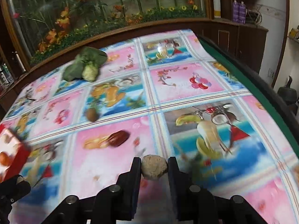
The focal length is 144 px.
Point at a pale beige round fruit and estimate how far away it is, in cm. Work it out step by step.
Position in the image: (154, 167)
Opposite edges: (154, 154), (154, 180)
Apparent size = 180 - 154 = 26 px
Actual size: about 2.2 cm
Distance = focal length * actual size / apparent size = 144 * 2.2 / 26 = 12.2 cm
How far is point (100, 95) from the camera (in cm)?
26.6
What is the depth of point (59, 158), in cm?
18.0
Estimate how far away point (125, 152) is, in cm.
17.3
